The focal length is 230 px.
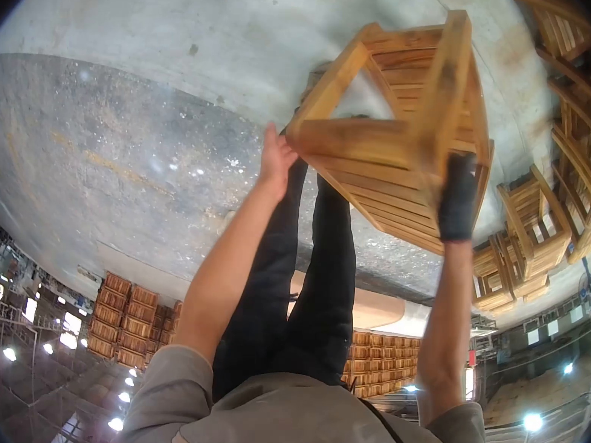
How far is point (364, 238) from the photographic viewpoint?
4.697ft

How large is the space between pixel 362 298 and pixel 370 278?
17.16 inches

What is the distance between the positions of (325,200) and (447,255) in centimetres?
39.5

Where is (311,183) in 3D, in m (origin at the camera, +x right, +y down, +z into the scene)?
(0.077, -0.181, 1.089)

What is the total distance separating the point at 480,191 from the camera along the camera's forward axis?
52.9cm

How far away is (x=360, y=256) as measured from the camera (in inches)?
64.04

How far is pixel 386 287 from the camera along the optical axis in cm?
207.2

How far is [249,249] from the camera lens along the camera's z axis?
14.63 inches

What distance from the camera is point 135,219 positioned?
5.113 ft

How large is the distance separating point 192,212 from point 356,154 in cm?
127.1

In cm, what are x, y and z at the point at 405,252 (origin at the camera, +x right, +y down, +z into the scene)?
(79.0, 22.1, 152.8)

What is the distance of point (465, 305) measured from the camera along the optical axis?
25.1 centimetres

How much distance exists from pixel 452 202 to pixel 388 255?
1443 mm

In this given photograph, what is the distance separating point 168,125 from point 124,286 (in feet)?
12.694

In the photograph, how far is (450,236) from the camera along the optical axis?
10.47 inches

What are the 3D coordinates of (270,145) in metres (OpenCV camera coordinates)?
(-0.042, -0.129, 0.376)

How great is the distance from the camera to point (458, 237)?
0.259 meters
